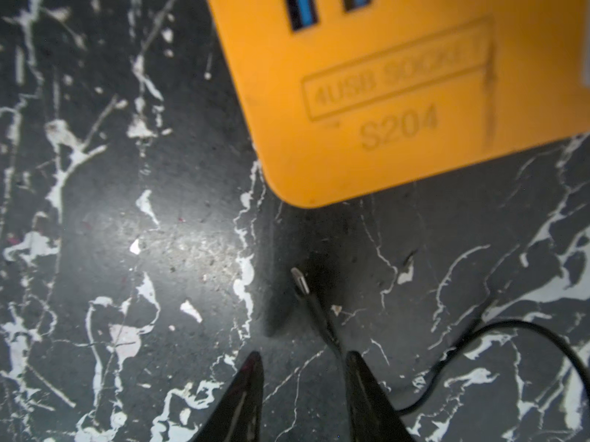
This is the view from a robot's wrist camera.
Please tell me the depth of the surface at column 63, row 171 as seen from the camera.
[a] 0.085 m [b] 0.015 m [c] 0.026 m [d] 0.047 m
a
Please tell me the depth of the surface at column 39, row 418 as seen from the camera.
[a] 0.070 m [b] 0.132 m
b
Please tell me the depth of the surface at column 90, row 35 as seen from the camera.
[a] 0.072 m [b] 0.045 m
a
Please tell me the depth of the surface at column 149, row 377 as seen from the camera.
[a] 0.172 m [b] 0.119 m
b
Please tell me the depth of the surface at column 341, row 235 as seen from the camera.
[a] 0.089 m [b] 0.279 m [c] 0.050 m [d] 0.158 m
a
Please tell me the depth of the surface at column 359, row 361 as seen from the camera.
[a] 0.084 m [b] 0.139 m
a
